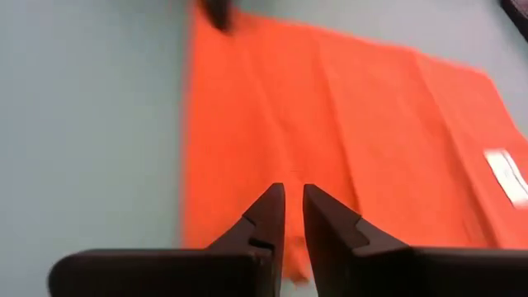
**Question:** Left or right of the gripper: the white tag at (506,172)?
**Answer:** From what I can see, right.

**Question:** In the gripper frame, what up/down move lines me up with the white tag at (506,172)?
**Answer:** It's 6.4 cm down in the gripper's frame.

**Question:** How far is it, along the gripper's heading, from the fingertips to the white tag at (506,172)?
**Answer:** Approximately 15.6 cm.

